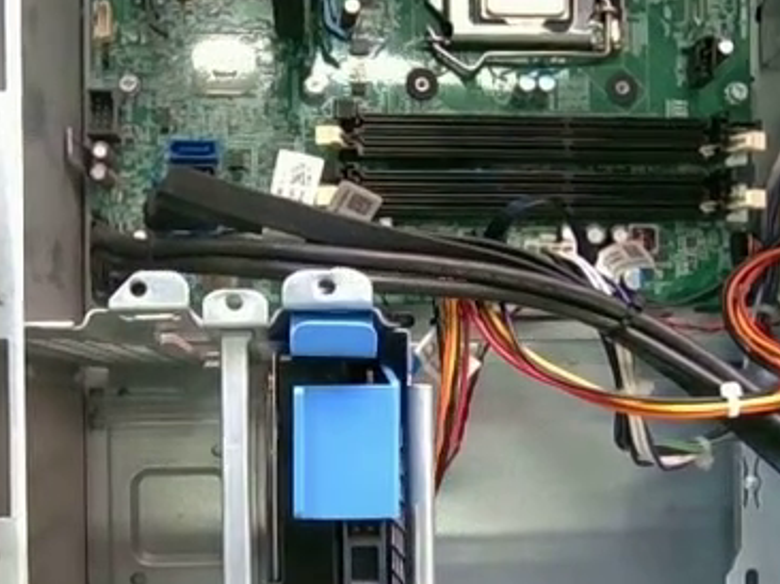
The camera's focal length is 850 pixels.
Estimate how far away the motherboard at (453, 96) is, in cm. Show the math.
Real size: about 24.1 cm
Edges: (88, 96), (751, 96)
Apparent size = 751 - 88 = 663 px
Depth = focal length * real size / apparent size = 850 * 24.1 / 663 = 30.9 cm
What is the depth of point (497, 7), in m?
0.303
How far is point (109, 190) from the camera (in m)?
0.300
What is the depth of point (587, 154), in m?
0.304
